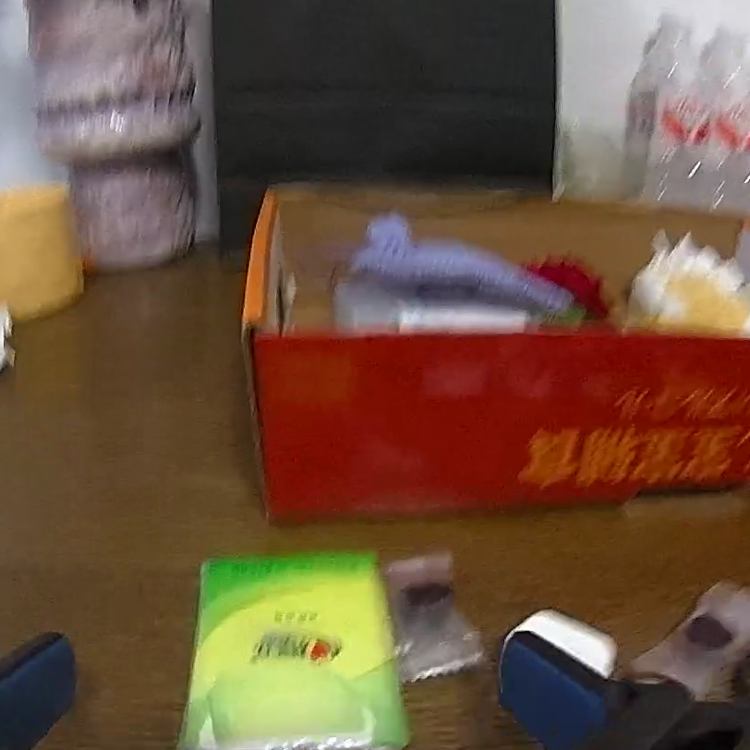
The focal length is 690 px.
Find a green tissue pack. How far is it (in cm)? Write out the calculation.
Position in the image: (294, 682)
Edge pixels: (191, 672), (396, 672)
Span in the image = 396 - 191 = 205 px
Real span ≈ 4.8 cm
Distance from the camera = focal length × real span / span in the image = 690 × 4.8 / 205 = 16.2 cm
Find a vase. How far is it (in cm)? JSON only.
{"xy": [114, 73], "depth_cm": 42.7}
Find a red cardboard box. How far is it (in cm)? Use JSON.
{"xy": [366, 423], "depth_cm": 21.1}
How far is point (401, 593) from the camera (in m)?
0.20
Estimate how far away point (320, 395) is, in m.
0.20
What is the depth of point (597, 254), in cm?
39.3
